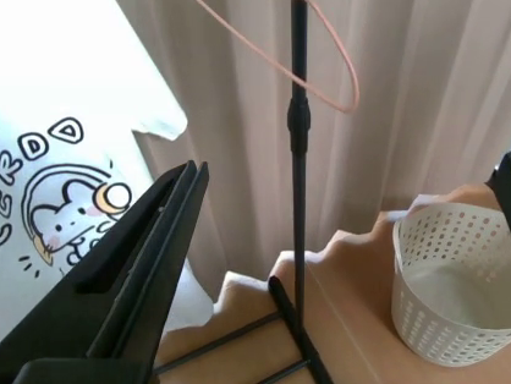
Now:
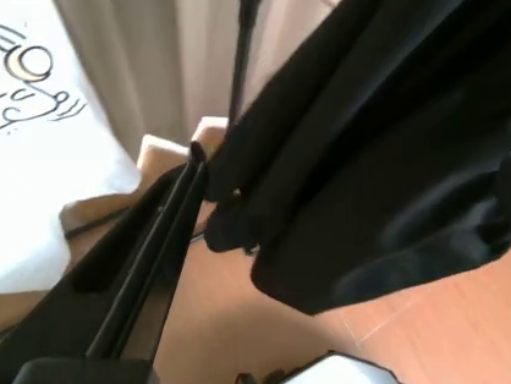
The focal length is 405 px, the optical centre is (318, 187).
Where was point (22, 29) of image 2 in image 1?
[108, 170]
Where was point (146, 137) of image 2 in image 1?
[227, 274]
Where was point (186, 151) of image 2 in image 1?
[266, 285]
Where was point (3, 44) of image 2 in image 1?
[93, 183]
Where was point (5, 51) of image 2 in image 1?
[94, 189]
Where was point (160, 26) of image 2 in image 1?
[236, 168]
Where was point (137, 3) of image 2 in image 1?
[217, 150]
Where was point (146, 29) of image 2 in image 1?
[225, 172]
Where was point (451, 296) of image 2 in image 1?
out of view
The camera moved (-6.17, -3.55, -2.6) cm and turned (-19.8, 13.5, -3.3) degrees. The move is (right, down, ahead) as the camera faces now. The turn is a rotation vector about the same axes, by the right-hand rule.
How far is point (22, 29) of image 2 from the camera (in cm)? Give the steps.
Same point in image 1: (108, 170)
Lens distortion: small
With the camera's turn undone = (108, 170) rotated by (19.8, -13.5, 3.3) degrees = (-57, -16)
Parallax in x = -57 - 22 = -79 px
Pixels from centre = -57 - 318 = -375 px
Depth = (focal length · move right - pixels from centre · move ahead) / parallax = (405 · (-6.17) - (-375) · (-2.6)) / (-79) = (-2498.85 - 975) / (-79) = -3473.85 / (-79) = 44.0 cm
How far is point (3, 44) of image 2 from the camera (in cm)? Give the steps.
Same point in image 1: (93, 183)
Lens distortion: small
With the camera's turn undone = (93, 183) rotated by (19.8, -13.5, 3.3) degrees = (-76, 0)
Parallax in x = -76 - 3 = -79 px
Pixels from centre = -76 - 318 = -394 px
Depth = (focal length · move right - pixels from centre · move ahead) / parallax = (405 · (-6.17) - (-394) · (-2.6)) / (-79) = (-2498.85 - 1024.4) / (-79) = -3523.25 / (-79) = 44.6 cm
